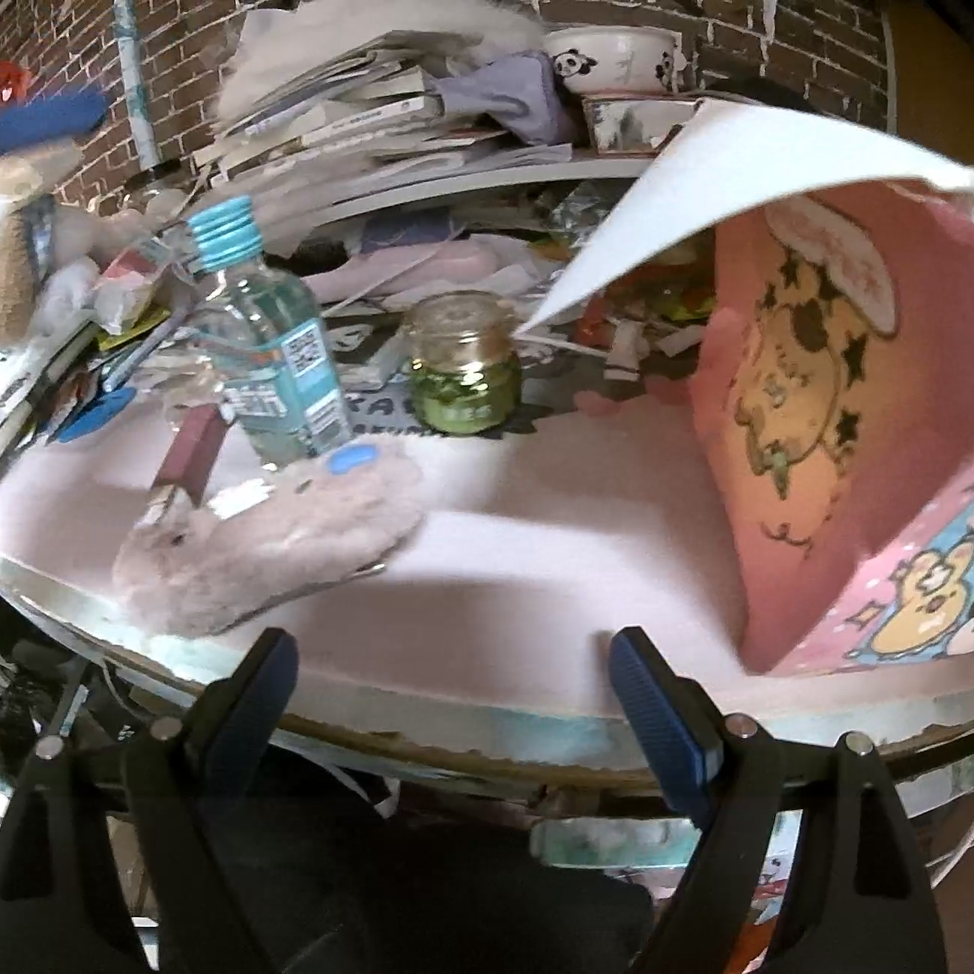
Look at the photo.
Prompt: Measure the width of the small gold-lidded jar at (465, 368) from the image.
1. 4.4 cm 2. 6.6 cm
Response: 1

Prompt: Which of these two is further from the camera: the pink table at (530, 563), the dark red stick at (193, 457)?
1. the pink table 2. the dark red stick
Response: 2

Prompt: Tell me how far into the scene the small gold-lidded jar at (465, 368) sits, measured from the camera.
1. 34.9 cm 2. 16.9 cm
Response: 2

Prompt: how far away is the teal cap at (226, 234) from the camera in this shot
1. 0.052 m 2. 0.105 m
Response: 2

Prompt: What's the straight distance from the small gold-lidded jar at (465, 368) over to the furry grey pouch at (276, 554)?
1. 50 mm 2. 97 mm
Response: 2

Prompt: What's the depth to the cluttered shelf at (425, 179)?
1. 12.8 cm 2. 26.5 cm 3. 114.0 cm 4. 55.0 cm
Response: 2

